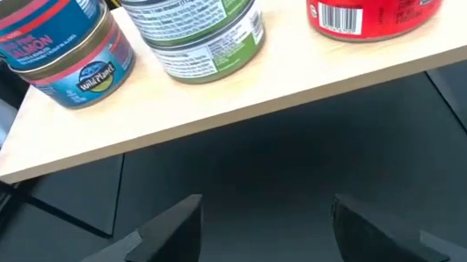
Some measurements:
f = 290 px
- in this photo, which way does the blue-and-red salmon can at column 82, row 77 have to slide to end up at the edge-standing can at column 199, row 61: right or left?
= right
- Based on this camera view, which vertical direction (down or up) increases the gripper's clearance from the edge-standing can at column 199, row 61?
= down
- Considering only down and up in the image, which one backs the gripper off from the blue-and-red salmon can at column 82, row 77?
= down
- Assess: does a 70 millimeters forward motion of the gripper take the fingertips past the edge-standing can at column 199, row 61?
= no
